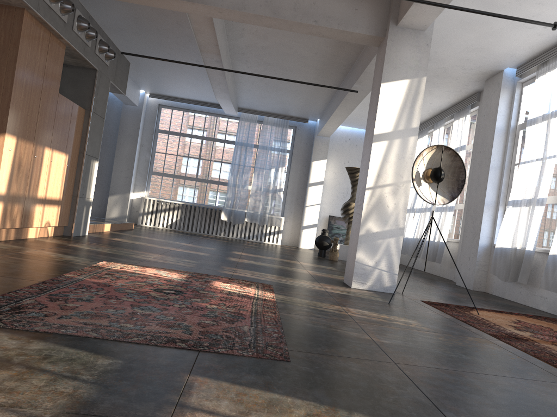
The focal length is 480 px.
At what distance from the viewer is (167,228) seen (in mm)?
14436

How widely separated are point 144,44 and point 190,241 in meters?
4.26

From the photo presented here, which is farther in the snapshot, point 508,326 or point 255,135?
point 255,135

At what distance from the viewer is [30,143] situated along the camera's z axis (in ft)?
20.0

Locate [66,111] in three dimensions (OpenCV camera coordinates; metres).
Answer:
(-3.39, -1.58, 7.02)

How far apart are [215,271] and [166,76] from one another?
8.03m

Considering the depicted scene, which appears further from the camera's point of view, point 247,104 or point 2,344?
point 247,104

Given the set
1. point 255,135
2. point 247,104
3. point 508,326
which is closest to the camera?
point 508,326

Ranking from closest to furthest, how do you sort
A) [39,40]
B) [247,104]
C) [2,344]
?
[2,344]
[39,40]
[247,104]

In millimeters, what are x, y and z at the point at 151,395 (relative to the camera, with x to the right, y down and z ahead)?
(-554, 665, 1812)

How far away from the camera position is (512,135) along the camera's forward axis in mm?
8514

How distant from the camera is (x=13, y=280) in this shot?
355 centimetres

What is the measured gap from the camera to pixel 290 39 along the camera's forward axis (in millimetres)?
8623

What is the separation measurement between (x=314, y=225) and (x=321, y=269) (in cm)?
653

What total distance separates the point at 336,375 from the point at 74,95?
7.07m

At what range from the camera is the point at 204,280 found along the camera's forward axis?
487cm

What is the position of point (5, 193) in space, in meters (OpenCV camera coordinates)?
(-3.46, -0.30, 5.66)

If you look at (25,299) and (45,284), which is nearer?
(25,299)

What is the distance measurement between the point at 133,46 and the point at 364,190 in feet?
22.3

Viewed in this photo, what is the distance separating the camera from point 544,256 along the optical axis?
22.8 feet

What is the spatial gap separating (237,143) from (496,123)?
8220 mm

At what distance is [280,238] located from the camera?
14736mm

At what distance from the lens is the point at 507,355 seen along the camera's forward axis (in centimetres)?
346
